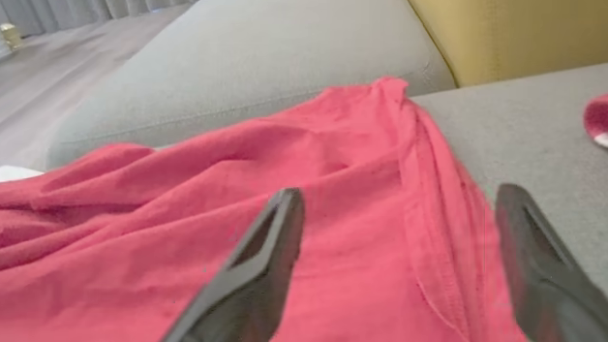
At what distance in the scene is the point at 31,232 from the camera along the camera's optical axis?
315mm

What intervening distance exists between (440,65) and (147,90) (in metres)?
0.403

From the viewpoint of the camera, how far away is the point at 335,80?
2.010 ft

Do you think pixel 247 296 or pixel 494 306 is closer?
pixel 247 296

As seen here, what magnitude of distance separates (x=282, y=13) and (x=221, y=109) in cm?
32.0

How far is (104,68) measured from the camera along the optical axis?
2.510m

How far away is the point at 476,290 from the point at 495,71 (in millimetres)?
410

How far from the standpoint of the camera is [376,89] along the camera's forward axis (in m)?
0.412

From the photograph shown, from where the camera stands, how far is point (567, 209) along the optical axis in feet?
0.755

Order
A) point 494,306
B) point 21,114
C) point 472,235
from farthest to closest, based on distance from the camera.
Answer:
point 21,114 → point 472,235 → point 494,306

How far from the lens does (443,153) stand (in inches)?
10.97

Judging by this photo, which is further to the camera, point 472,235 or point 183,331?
point 472,235

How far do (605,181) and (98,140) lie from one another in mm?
597

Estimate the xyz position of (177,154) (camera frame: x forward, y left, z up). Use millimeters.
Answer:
(325, 79, 11)

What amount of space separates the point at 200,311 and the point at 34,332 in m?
0.221

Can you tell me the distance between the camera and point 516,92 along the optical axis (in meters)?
0.380

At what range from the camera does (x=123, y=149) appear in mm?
362

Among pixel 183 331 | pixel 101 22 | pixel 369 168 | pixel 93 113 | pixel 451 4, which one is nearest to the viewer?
pixel 183 331

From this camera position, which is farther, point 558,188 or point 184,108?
point 184,108

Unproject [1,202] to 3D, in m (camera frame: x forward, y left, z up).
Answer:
(0.353, 0.197, -0.021)

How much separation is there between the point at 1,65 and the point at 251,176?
3477mm

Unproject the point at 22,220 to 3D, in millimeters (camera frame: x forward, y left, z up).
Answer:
(325, 169, -30)

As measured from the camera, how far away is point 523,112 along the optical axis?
0.338 metres
